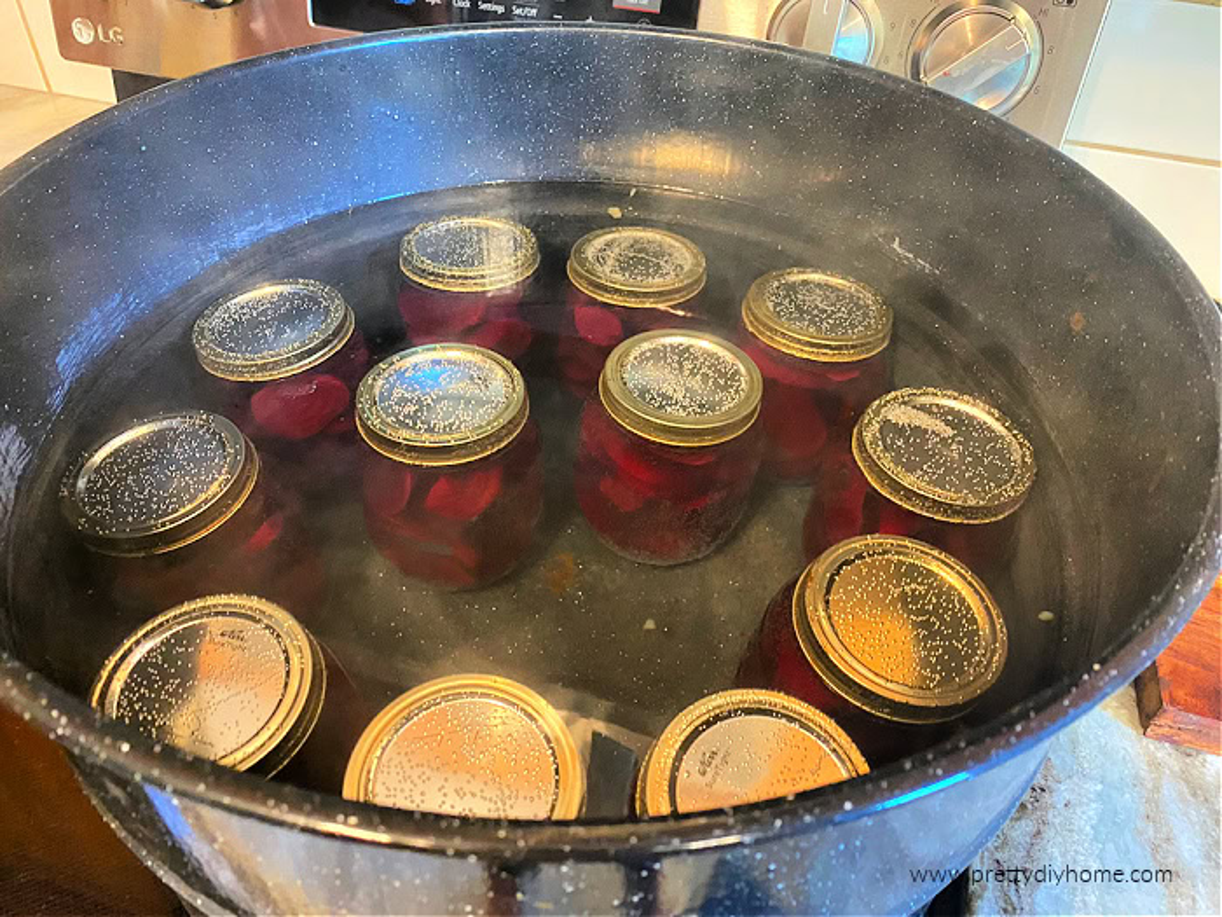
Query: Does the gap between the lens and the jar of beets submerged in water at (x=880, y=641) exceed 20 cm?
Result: Yes
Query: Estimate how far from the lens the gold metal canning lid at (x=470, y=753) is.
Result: 36.7 cm
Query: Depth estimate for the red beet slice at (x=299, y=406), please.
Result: 48.1 cm
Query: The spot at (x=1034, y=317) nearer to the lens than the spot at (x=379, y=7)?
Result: Yes
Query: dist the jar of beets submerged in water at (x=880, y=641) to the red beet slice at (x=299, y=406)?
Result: 24.5 cm
